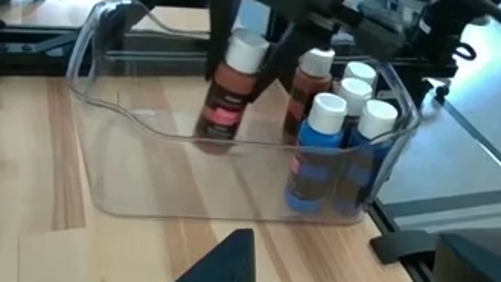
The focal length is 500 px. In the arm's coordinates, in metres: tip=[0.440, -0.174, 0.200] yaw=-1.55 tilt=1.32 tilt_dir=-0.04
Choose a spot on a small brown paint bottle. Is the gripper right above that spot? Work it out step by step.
Small brown paint bottle: at (229, 86)
Spot straight below the gripper: below the picture
Gap right in the picture ≈ -0.057 m
Gap up in the picture ≈ 0.247 m
Picture right, in the arm's axes = (cos(yaw), sin(yaw)) = (cos(-1.55), sin(-1.55)) = (0.021, -1.000)
Picture up, in the arm's axes = (-sin(yaw), cos(yaw)) = (1.000, 0.021)
Move = gap right * picture right + gap up * picture up = -0.057 * (0.021, -1.000) + 0.247 * (1.000, 0.021) = (0.246, 0.062) m
New position = tip + move = (0.440, -0.174) + (0.246, 0.062) = (0.686, -0.112) m
Length of the move = sqrt(0.246^2 + 0.062^2) = 0.254 m
Lined up (within 0.02 m)? 0.254 >= 0.02, so no
